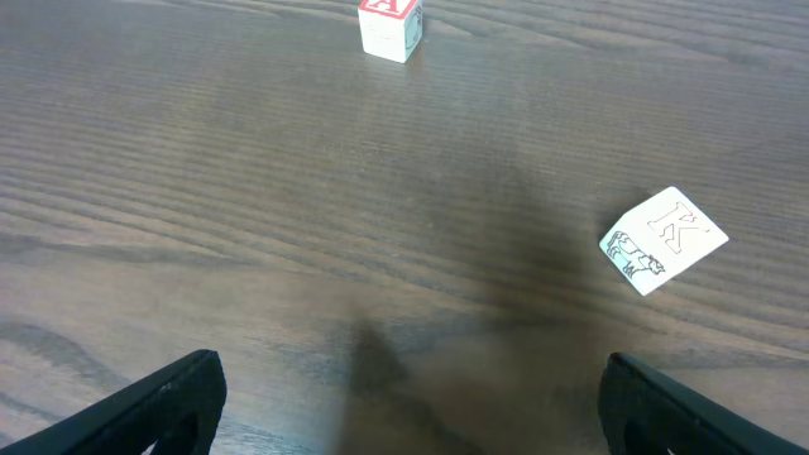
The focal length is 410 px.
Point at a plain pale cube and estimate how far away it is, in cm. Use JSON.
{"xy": [392, 20], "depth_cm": 23.6}
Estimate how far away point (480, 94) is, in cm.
24.5
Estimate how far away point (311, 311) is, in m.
0.186
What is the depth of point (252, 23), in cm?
28.3
